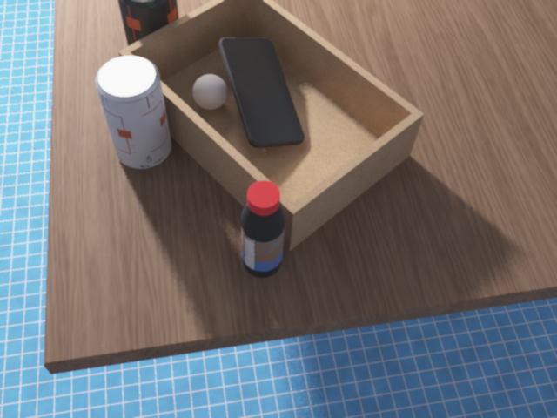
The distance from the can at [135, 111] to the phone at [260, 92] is 17.2 cm.
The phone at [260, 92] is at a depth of 75.9 cm.
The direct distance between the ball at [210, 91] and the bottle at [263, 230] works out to 24.1 cm.
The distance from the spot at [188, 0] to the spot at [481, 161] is 46.9 cm.
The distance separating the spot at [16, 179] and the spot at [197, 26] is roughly 111.6 cm.
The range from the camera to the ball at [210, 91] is 75.2 cm.
